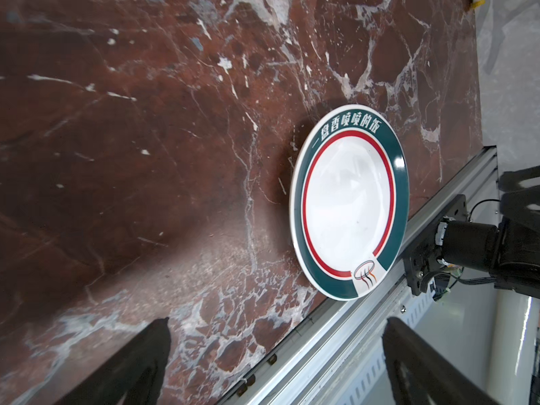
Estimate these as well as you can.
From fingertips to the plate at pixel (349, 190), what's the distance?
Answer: 18.0 cm
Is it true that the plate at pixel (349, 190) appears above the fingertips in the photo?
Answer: yes
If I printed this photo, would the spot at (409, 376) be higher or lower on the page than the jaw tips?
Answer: lower
